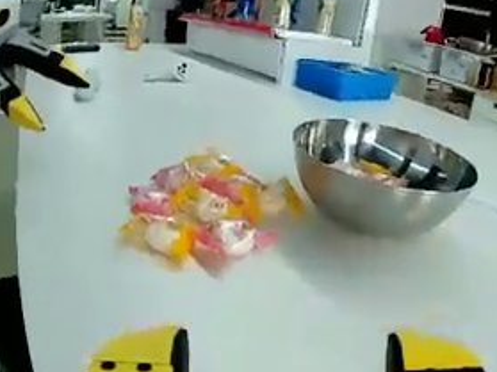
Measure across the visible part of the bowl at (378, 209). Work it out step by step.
Real size ≈ 15.6 cm
Edges: (298, 164), (464, 197)
Size in pixels = √((464 - 298)² + (197 - 164)²) = 169 px
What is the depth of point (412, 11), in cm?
314.2
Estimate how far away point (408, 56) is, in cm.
290.7
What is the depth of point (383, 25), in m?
2.98
